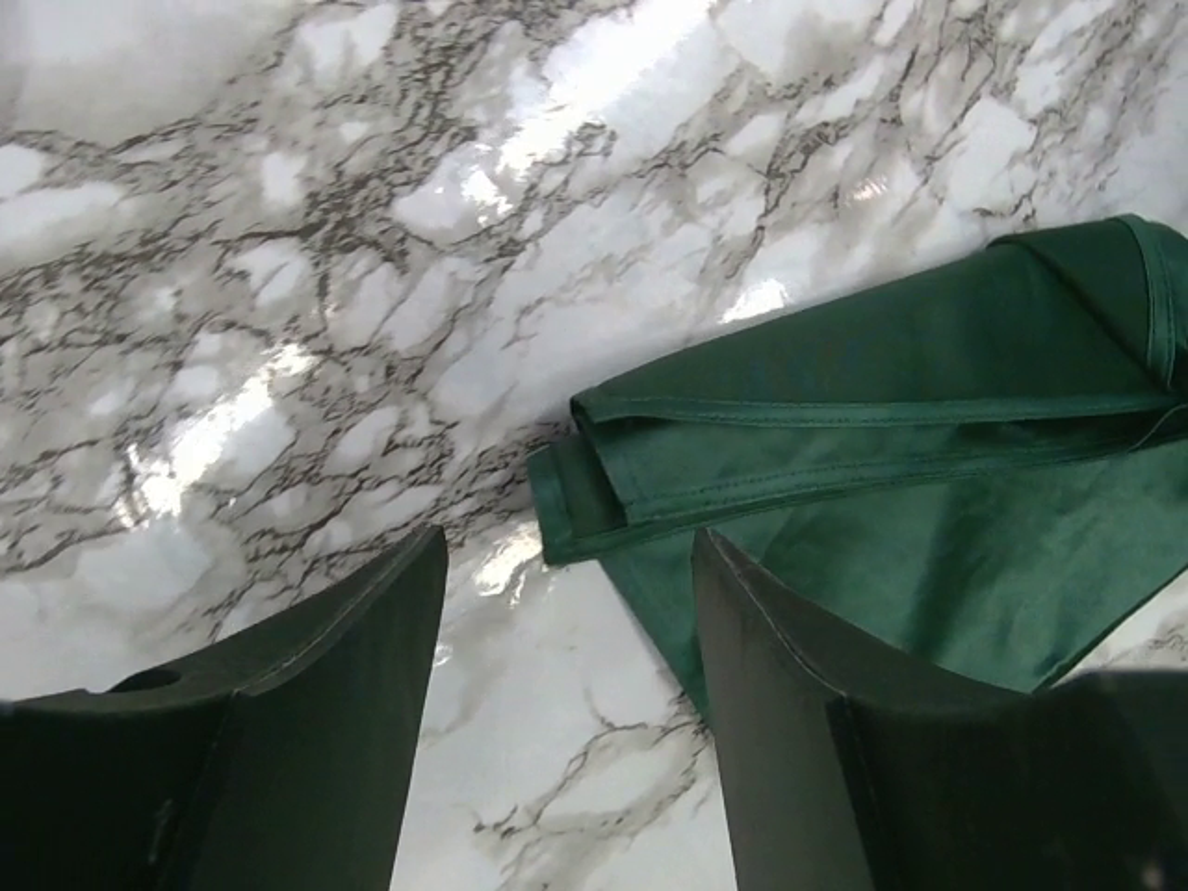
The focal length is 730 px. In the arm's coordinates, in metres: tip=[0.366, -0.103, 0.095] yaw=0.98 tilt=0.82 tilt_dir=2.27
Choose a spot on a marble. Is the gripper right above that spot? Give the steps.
Marble: at (327, 245)
Spot straight below the gripper: (506, 492)
Error right in the image: about -0.050 m
Error up in the image: about 0.071 m
Image right, in the arm's axes = (cos(yaw), sin(yaw)) = (cos(0.98), sin(0.98)) = (0.557, 0.830)
Image up, in the arm's axes = (-sin(yaw), cos(yaw)) = (-0.830, 0.557)
Move = error right * image right + error up * image up = -0.050 * (0.557, 0.830) + 0.071 * (-0.830, 0.557) = (-0.087, -0.002) m
New position = tip + move = (0.366, -0.103) + (-0.087, -0.002) = (0.279, -0.105) m
Distance to move = sqrt((-0.087)^2 + (-0.002)^2) = 0.087 m
Lined up (within 0.02 m)? 0.087 >= 0.02, so no
